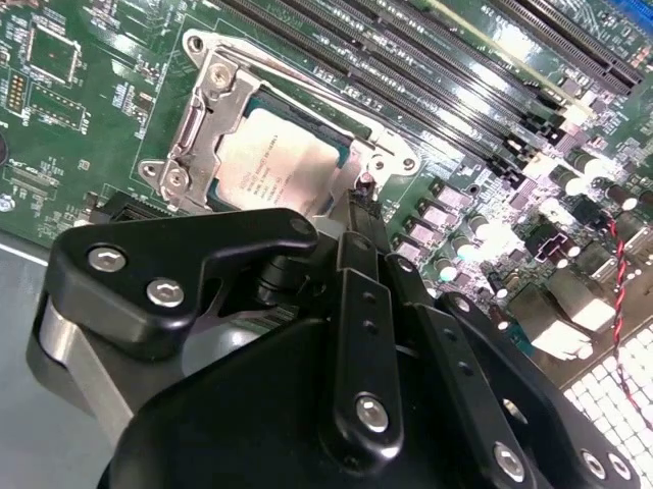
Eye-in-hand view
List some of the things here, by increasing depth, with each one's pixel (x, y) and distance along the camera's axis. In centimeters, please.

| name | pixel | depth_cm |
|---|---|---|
| green motherboard | [491, 112] | 15.7 |
| red black twisted wire | [620, 246] | 16.1 |

